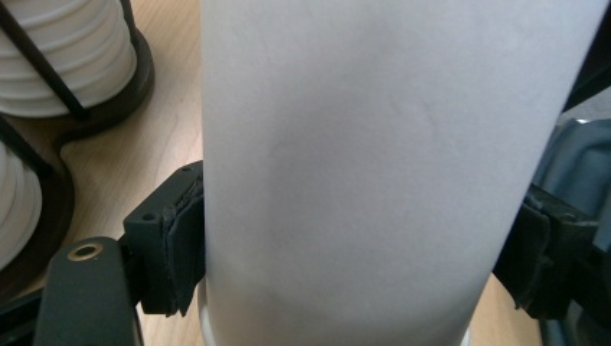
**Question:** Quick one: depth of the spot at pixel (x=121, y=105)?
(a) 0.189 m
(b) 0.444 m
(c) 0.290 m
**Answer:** (a)

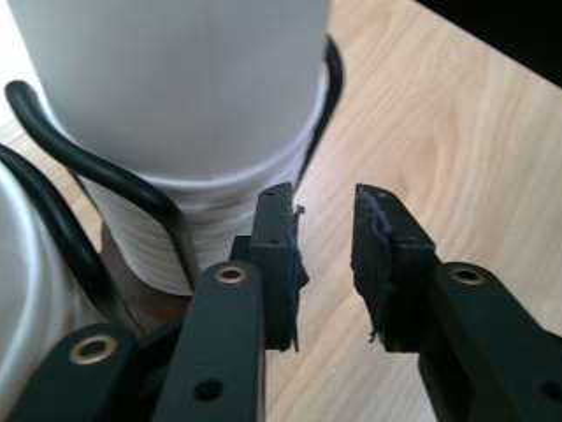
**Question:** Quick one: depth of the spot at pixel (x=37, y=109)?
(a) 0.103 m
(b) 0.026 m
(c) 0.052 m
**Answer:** (a)

